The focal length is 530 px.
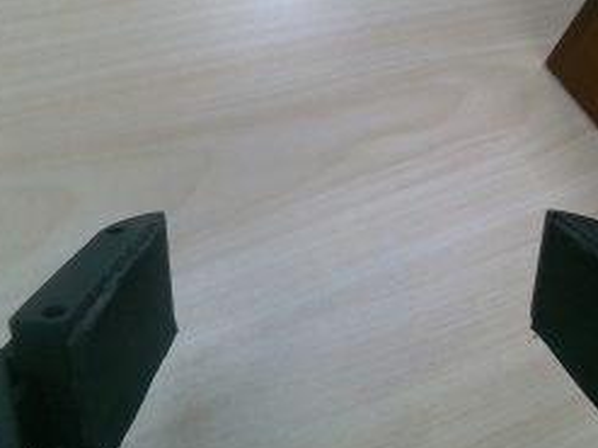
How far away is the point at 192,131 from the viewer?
0.173 metres

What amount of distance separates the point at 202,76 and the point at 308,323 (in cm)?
9.5

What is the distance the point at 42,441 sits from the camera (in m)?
0.067

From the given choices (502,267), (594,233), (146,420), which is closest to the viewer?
(594,233)

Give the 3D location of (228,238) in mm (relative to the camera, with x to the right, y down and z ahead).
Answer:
(-21, 4, 157)

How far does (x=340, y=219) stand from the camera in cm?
16.4

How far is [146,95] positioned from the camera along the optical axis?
17.8cm

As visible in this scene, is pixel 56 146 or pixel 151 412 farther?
pixel 56 146

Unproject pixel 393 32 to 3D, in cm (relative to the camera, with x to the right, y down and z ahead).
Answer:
(3.7, -7.6, 20.5)

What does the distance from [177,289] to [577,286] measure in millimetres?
102

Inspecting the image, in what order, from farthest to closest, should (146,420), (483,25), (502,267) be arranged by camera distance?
(483,25)
(502,267)
(146,420)

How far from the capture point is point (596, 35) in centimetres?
18.0

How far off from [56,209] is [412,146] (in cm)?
11.5

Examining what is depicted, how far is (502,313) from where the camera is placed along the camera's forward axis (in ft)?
0.508

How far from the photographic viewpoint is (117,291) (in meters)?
0.075

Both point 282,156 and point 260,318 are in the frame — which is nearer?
point 260,318

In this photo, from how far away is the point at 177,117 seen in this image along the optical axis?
0.175 metres

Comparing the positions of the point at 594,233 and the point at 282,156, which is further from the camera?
the point at 282,156

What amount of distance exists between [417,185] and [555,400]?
7.5cm

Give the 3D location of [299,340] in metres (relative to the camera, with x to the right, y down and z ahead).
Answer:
(0.000, 0.032, 0.145)

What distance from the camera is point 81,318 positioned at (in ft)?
0.220

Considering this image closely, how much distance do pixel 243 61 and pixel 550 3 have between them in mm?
140
